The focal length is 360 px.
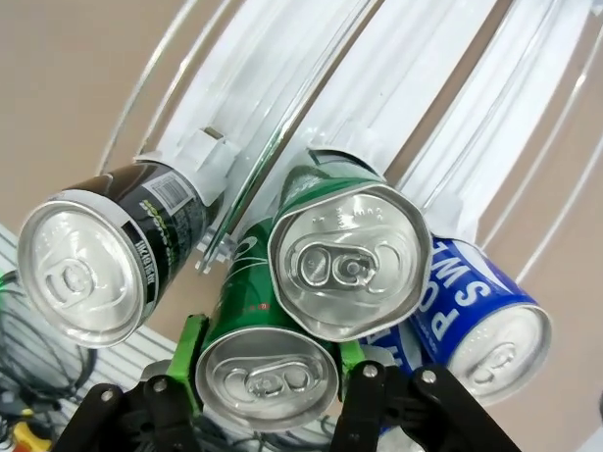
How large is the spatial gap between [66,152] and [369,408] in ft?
0.863

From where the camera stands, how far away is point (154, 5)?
198mm

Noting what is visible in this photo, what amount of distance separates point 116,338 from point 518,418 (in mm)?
435

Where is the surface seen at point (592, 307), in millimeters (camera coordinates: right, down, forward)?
(313, 86, 283)

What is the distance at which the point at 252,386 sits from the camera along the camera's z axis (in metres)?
0.110

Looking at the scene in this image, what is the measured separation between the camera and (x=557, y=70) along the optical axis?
208 mm

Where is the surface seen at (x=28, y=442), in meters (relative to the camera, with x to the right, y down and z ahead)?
(-0.532, 0.421, 0.448)

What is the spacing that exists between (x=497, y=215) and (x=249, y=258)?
201 mm

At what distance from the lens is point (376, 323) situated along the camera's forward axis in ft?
0.357

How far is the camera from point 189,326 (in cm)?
12.4

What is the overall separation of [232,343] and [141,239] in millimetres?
43

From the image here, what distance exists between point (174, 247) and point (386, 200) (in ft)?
0.250

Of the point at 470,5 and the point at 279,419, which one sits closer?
the point at 279,419

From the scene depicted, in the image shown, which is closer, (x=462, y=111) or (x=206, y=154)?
(x=206, y=154)

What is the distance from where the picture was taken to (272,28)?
20.1 cm

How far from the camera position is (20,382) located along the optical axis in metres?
0.418

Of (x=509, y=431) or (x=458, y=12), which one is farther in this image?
(x=509, y=431)

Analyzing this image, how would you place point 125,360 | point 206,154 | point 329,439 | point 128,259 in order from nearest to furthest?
1. point 128,259
2. point 206,154
3. point 125,360
4. point 329,439

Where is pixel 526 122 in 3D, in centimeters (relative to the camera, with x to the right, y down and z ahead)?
(16.7, -7.8, 22.1)

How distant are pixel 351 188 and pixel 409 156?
0.480 feet

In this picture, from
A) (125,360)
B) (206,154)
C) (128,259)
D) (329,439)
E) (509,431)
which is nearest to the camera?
(128,259)

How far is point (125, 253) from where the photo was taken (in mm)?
97

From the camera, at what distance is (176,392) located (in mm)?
92
